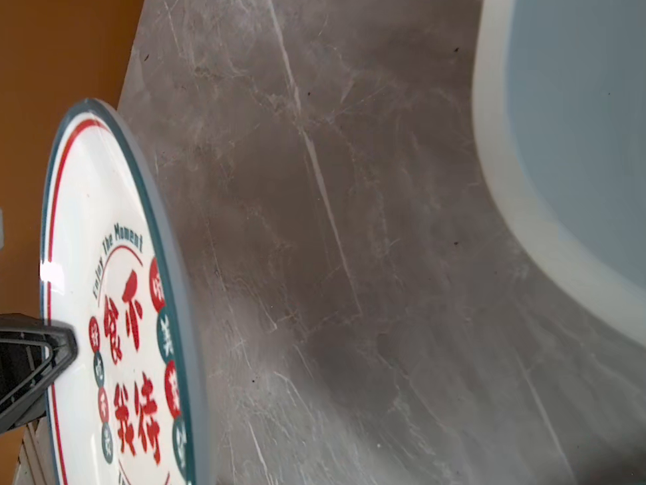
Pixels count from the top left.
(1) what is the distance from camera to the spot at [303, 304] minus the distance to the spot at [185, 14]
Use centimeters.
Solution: Roughly -19.9 cm.
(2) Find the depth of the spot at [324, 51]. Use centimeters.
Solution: Approximately 32.3 cm.
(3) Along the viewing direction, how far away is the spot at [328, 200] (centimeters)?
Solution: It's about 29.6 cm away.
